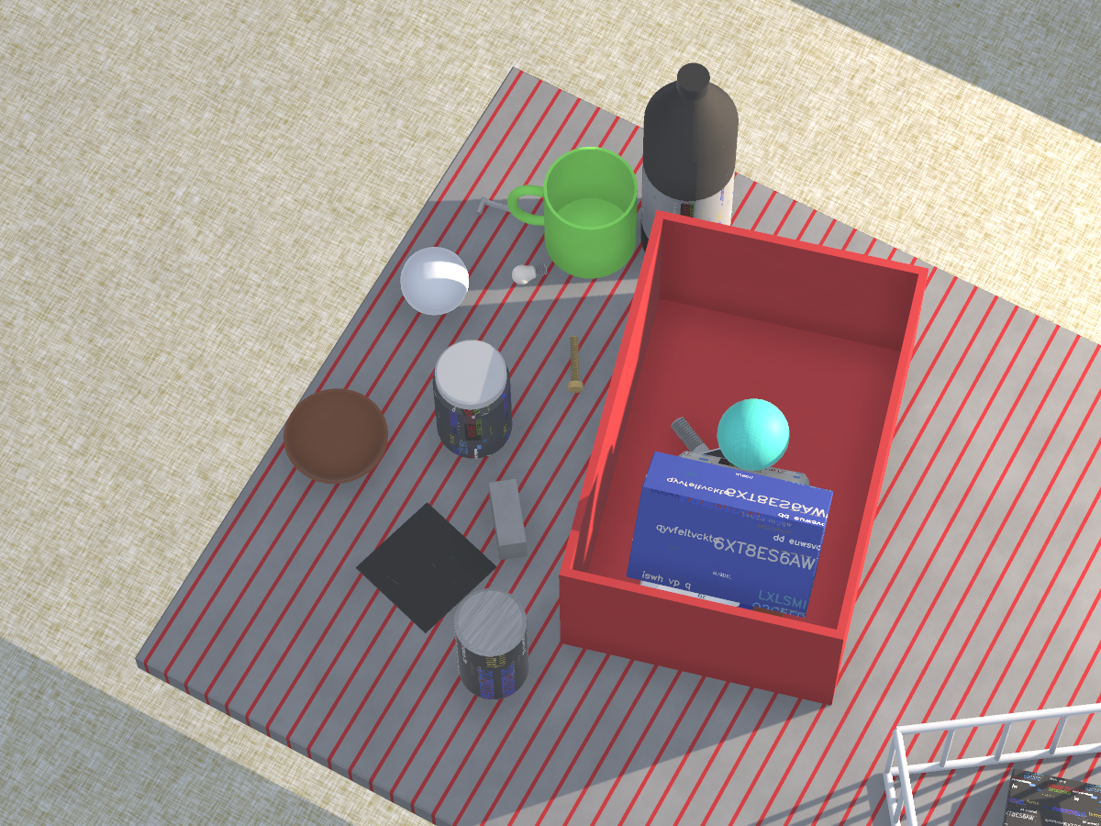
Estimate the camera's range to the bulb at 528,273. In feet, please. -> ~11.3 feet.
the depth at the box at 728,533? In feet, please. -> ~10.3 feet.
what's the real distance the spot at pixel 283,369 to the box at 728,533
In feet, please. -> ~3.6 feet.
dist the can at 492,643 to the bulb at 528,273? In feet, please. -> ~1.4 feet.
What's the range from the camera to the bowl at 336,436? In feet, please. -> ~11.1 feet.
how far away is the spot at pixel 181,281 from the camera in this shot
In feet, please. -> ~13.7 feet.
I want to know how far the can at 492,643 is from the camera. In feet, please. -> ~10.4 feet.
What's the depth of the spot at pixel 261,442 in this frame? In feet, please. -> ~13.4 feet.
